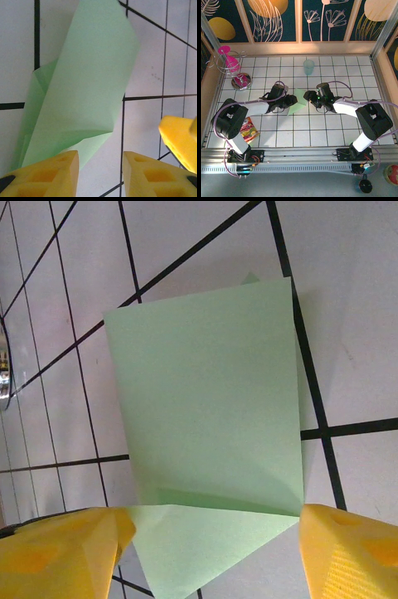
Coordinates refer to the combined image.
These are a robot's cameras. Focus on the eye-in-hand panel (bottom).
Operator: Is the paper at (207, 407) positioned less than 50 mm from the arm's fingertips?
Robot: No
